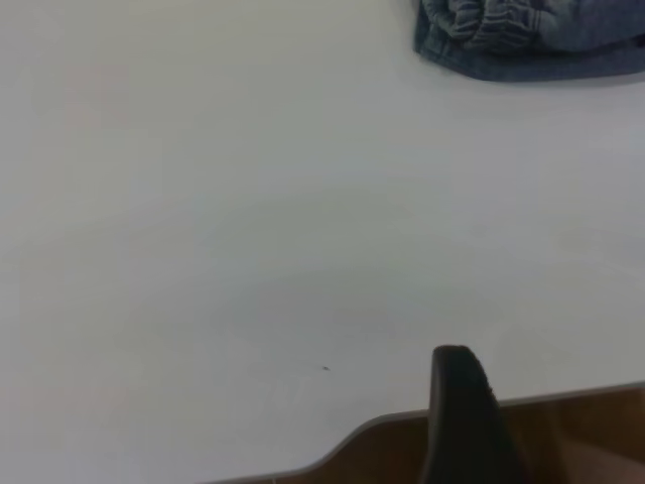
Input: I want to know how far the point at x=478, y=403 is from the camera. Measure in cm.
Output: About 10.1cm
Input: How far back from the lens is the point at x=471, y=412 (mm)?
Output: About 98mm
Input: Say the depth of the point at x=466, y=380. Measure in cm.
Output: About 10.9cm
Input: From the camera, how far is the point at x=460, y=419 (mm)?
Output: About 96mm
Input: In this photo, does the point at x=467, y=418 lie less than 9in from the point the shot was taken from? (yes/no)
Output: Yes
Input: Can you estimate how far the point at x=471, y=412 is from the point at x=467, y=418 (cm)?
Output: About 0.2cm
